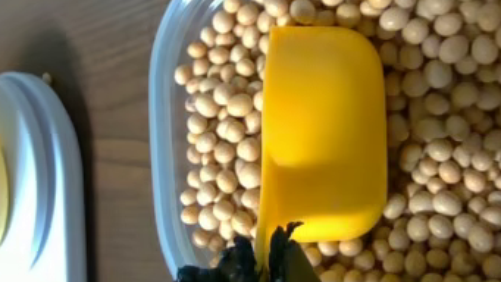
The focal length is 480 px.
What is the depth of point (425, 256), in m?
0.134
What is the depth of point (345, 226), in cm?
12.3
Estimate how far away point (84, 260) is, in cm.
29.4
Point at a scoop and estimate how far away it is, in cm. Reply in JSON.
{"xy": [323, 150], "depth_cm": 12.1}
